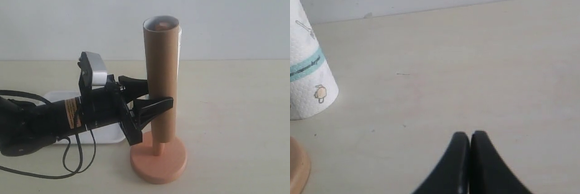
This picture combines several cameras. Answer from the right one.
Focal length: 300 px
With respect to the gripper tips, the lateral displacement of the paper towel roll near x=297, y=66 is 21.5 centimeters to the left.
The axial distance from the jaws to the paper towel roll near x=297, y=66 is 26.3 centimeters.
